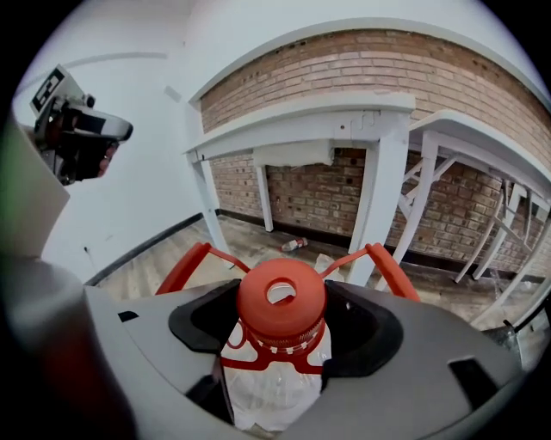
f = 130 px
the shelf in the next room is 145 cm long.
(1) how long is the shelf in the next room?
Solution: 145 cm
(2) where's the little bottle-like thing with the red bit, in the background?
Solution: on the floor, near the wall
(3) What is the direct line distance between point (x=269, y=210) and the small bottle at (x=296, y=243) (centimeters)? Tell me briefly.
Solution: Roughly 38 centimetres.
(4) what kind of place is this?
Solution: it's an indoor room with a brick wall and white tables.
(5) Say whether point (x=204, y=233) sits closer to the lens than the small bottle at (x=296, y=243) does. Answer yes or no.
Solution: No
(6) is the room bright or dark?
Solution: bright
